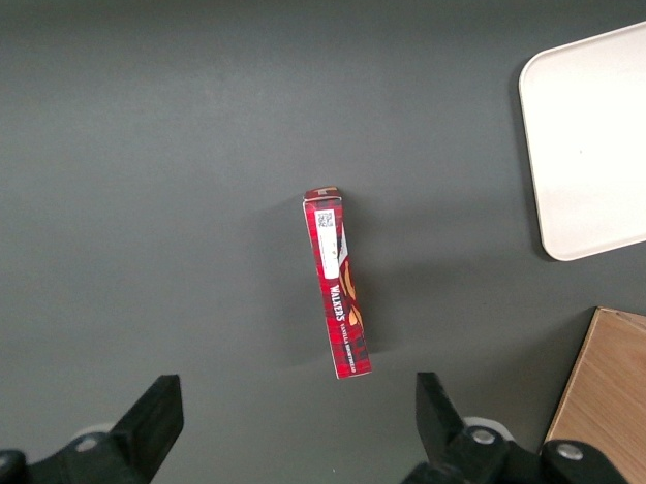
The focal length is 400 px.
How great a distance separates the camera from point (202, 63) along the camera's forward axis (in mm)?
479

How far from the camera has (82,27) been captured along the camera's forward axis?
469mm

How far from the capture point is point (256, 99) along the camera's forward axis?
489 mm

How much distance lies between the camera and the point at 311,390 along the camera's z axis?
57.6 cm

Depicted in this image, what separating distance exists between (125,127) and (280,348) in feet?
1.150

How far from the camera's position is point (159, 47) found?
47.5 cm

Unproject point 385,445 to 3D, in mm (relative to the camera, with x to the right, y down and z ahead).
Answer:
(94, 307, 597)

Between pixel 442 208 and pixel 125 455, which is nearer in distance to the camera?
pixel 125 455

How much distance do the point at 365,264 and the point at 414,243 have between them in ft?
0.235

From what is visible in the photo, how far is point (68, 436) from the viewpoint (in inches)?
22.93

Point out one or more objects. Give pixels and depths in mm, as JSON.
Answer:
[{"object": "box", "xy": [339, 298], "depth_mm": 437}, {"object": "tray", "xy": [596, 138], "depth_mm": 501}]

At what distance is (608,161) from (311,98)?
385mm

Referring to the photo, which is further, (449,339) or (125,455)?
(449,339)

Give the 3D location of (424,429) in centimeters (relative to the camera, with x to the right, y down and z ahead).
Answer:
(3.3, 6.2, 13.0)

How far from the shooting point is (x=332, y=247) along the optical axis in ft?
1.393

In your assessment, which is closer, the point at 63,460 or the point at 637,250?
the point at 63,460

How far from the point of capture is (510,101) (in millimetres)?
492

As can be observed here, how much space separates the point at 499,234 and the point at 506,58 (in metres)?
0.218
